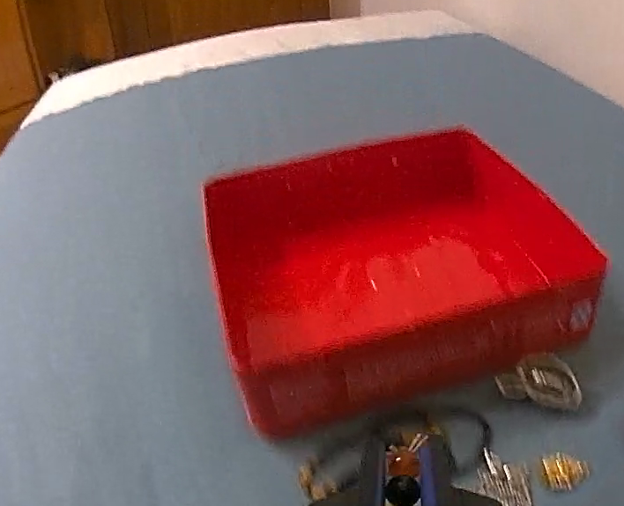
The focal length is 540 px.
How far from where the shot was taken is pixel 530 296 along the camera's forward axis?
303 mm

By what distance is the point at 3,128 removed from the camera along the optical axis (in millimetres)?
1966

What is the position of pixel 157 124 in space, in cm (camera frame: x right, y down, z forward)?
(-23.7, -19.5, 78.3)

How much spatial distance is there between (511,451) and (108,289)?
0.360m

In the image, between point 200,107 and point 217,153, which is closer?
point 217,153

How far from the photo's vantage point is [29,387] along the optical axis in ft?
1.259

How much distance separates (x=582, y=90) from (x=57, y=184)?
0.788 metres

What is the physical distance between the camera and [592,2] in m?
0.776

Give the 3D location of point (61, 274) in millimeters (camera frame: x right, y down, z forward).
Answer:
(-252, 15, 501)

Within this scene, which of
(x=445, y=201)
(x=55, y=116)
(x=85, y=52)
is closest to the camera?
(x=445, y=201)

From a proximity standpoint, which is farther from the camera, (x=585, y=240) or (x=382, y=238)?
(x=382, y=238)

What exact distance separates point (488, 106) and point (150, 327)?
545mm

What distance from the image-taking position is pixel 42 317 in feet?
1.481

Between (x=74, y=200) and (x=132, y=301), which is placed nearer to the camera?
(x=132, y=301)

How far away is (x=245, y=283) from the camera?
17.62 inches

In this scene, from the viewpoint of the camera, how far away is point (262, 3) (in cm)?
252.5

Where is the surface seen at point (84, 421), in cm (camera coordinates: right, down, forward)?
(-16.7, 11.4, 35.0)

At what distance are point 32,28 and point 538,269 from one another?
2.166 m

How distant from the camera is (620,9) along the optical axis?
712mm

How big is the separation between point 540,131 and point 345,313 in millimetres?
403

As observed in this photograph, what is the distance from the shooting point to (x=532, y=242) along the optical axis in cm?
41.4

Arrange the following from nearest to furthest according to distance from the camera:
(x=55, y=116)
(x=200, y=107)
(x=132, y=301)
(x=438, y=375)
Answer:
(x=438, y=375) → (x=132, y=301) → (x=200, y=107) → (x=55, y=116)

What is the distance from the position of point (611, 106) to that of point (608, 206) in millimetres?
320
